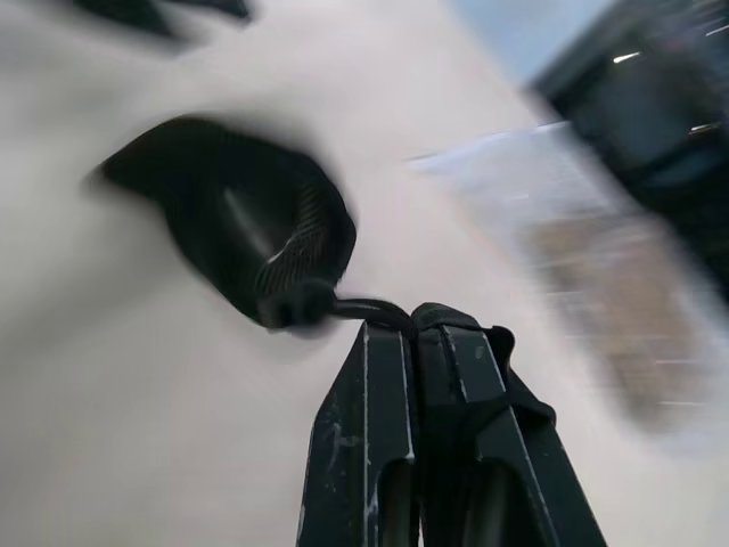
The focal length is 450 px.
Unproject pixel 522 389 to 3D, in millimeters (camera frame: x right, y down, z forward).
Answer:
(25, 18, 69)

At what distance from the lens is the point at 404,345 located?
78 mm

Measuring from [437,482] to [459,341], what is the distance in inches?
0.90

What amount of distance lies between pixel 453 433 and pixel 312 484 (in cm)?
2.0

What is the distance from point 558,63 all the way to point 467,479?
993mm

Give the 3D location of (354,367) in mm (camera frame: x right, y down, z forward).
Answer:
(-1, 15, 72)

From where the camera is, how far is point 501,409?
63 mm

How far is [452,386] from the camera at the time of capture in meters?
0.07

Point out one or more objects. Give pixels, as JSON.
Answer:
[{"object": "thin dark cord", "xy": [362, 305]}]

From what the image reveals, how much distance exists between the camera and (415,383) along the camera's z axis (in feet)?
0.23

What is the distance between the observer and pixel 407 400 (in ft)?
0.21

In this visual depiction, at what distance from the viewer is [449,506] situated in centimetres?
6.2

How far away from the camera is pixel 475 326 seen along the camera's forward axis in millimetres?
81

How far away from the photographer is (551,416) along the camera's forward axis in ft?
0.21
